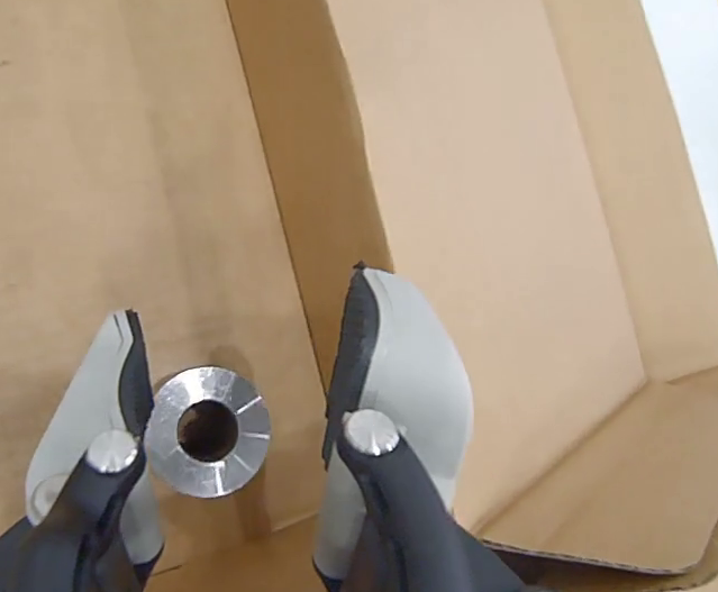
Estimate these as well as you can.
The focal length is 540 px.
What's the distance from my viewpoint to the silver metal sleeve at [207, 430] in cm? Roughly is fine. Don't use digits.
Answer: Sixteen centimetres
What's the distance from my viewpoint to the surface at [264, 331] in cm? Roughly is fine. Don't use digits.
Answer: Twenty-one centimetres
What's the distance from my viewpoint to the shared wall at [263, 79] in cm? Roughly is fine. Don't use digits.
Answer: Twenty-one centimetres
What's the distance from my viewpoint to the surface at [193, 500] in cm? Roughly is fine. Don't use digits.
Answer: Nineteen centimetres
